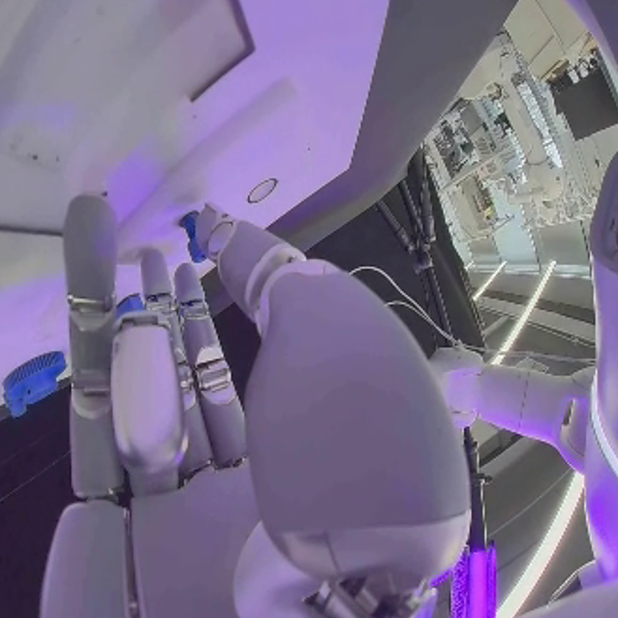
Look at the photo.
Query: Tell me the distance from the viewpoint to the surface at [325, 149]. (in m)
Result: 0.175m
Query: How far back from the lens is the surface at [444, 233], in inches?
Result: 56.1in
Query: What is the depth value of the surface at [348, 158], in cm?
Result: 22.3cm
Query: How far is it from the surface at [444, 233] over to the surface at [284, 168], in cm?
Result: 154.7cm
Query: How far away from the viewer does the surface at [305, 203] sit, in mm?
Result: 269mm
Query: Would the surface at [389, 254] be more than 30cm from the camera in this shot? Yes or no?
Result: yes
